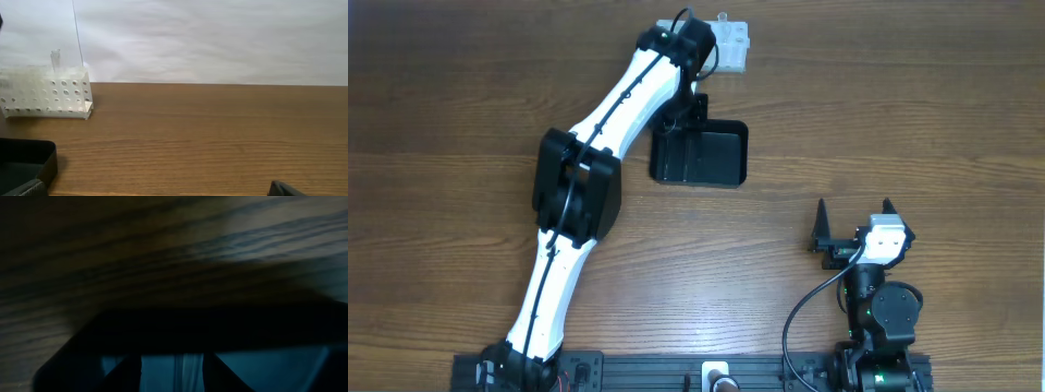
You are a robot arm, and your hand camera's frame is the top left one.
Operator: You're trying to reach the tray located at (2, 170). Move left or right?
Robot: Left, judging by the image.
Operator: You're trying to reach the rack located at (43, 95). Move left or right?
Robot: Left, judging by the image.
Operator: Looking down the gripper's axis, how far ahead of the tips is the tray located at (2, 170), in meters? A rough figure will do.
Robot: Estimated 0.16 m.
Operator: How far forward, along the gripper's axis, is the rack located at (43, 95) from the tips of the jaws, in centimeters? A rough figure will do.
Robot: Estimated 32 cm.
